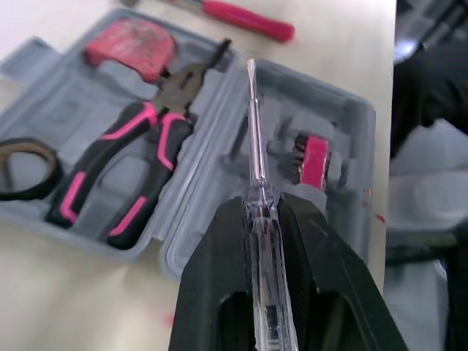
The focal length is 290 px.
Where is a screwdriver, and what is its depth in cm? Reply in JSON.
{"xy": [273, 325], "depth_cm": 7.4}
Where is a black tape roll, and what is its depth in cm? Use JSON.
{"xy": [28, 145], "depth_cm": 16.7}
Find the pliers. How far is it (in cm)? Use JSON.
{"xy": [166, 111], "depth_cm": 20.1}
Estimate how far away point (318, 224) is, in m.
0.073
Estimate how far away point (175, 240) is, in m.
0.156
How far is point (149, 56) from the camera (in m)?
0.223
